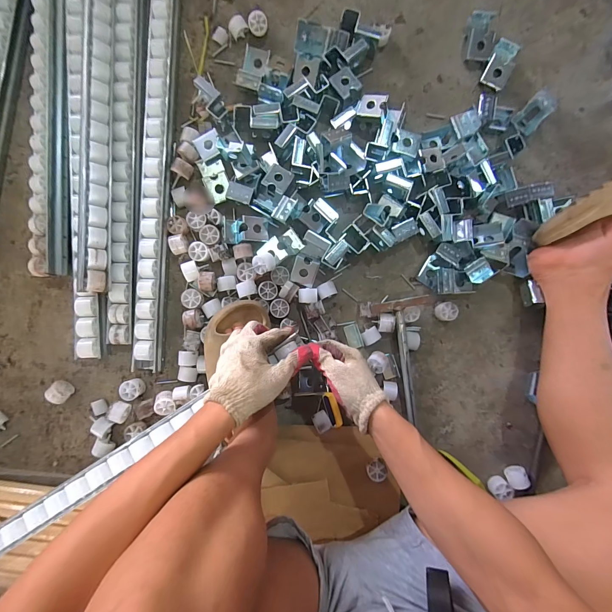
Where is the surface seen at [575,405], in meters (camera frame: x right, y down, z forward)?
(0.400, 0.148, 0.463)

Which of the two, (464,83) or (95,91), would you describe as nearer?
(95,91)

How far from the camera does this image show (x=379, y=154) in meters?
0.59

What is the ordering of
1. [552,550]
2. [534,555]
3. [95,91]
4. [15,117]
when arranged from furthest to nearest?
[15,117] → [95,91] → [552,550] → [534,555]

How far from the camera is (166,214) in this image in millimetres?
568

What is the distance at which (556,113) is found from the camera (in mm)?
626

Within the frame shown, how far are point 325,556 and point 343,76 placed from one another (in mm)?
786

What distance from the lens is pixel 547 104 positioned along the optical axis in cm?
59.5

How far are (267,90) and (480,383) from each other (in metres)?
0.68

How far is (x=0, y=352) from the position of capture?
0.57 meters

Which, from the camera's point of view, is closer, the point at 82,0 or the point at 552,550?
the point at 552,550

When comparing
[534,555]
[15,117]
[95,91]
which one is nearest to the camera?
[534,555]

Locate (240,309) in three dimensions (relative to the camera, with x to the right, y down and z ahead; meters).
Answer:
(-0.108, 0.006, 0.514)

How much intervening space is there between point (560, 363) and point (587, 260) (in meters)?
0.17

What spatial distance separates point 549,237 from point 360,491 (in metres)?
0.54

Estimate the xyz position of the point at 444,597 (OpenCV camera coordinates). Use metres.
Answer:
(0.161, 0.339, 0.364)

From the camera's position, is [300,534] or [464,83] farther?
[464,83]

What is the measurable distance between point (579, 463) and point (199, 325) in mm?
629

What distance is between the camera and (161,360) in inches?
22.62

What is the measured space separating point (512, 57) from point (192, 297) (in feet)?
2.53

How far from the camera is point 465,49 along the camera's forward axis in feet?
2.02

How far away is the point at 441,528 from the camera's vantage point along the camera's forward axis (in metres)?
0.35

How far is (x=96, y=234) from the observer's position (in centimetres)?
51.5
